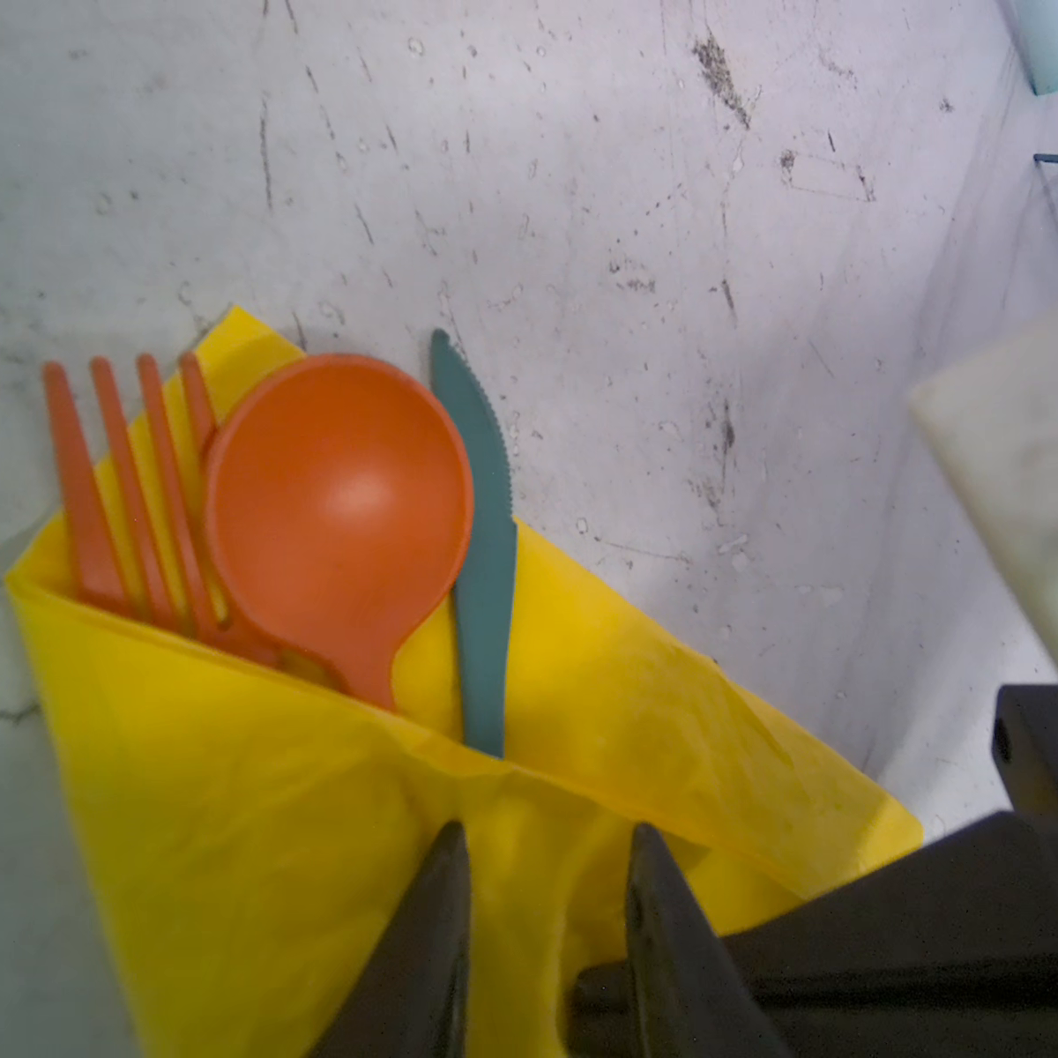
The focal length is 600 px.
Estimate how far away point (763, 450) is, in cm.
16.2
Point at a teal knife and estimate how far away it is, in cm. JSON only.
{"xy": [483, 597], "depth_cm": 11.2}
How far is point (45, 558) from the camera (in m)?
0.08
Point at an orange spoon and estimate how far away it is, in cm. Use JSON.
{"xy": [336, 468], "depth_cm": 9.6}
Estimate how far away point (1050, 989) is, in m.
0.07
